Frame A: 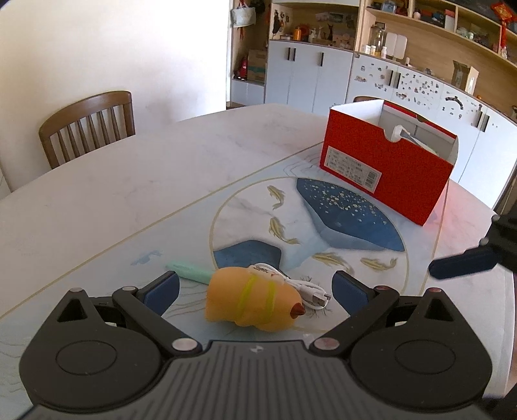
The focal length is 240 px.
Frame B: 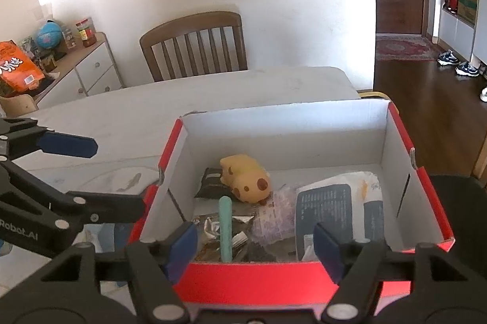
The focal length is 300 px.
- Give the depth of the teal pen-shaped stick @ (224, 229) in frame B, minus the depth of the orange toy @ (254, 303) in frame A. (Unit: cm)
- 13.7 centimeters.
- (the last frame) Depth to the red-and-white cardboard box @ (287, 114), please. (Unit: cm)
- 36.8 centimeters.
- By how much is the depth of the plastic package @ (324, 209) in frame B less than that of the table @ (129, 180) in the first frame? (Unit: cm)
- 5.6 centimeters.
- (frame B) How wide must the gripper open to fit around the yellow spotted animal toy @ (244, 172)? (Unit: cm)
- 4.5 centimeters.
